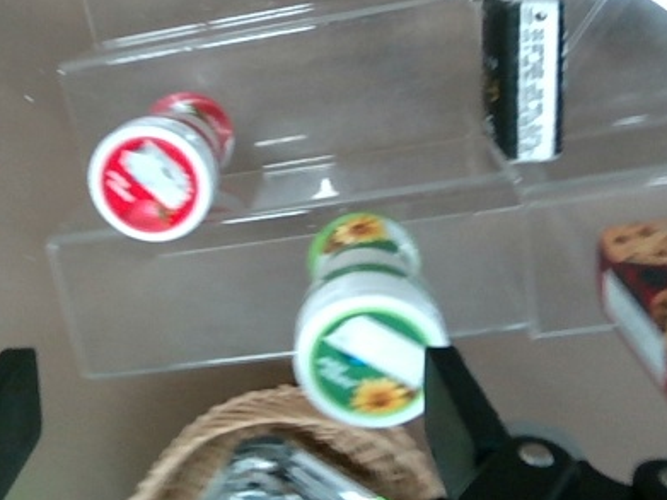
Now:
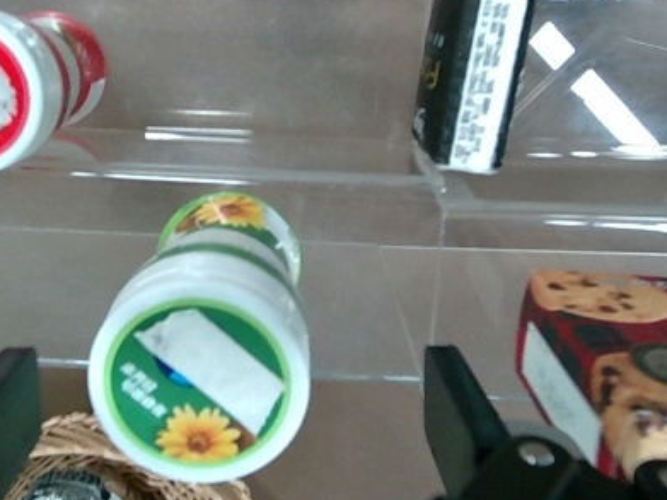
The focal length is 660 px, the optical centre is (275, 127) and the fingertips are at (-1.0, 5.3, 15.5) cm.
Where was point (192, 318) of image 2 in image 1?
[358, 322]
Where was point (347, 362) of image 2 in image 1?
[469, 322]
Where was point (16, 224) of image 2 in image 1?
[199, 264]
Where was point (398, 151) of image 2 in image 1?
[476, 146]
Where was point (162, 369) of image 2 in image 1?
[344, 357]
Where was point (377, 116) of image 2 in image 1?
[454, 120]
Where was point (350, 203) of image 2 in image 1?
[446, 203]
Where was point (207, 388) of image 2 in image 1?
[377, 364]
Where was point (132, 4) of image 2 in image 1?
[239, 72]
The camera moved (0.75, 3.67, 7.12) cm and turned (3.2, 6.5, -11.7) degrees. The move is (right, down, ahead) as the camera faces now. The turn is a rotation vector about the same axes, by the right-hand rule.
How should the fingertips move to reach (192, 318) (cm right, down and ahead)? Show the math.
Match in image 1: (358, 322)
Lens distortion: small
Corrected for the turn = (358, 322) rotated by (-3.2, -6.5, 11.7) degrees = (238, 367)
Disparity in y = 367 − 318 = 49 px
Pixels from centre = 367 − 127 = 240 px
Depth = (focal length × move down − pixels from centre × move ahead) / disparity = (660 × 3.67 − 240 × 7.12) / 49 = (2422.2 − 1708.8) / 49 = 713.4 / 49 = 14.6 cm
Right of the camera = (x − centre x) × depth / focal length = (192 − 275) × 14.6 / 660 = -1.8 cm
Down from the camera = (y − centre y) × depth / focal length = (318 − 127) × 14.6 / 660 = 4.2 cm
Offset = (right, down, depth) − fingertips = (-1.8, 4.2, 14.6) − (-1.0, 5.3, 15.5) = (-0.8, -1.1, -0.9) cm
Between the fingers? maybe
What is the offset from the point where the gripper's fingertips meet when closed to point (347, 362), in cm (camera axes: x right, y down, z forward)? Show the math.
Match in image 1: (469, 322)
Lens distortion: small
Corrected for the turn = (469, 322) rotated by (-3.2, -6.5, 11.7) degrees = (347, 385)
Disparity in y = 385 − 362 = 23 px
Pixels from centre = 385 − 127 = 258 px
Depth = (focal length × move down − pixels from centre × move ahead) / disparity = (660 × 3.67 − 258 × 7.12) / 23 = (2422.2 − 1836.96) / 23 = 585.24 / 23 = 25.4 cm
Right of the camera = (x − centre x) × depth / focal length = (347 − 275) × 25.4 / 660 = 2.8 cm
Down from the camera = (y − centre y) × depth / focal length = (362 − 127) × 25.4 / 660 = 9.0 cm
Offset = (right, down, depth) − fingertips = (2.8, 9.0, 25.4) − (-1.0, 5.3, 15.5) = (3.8, 3.7, 9.9) cm
Between the fingers? no
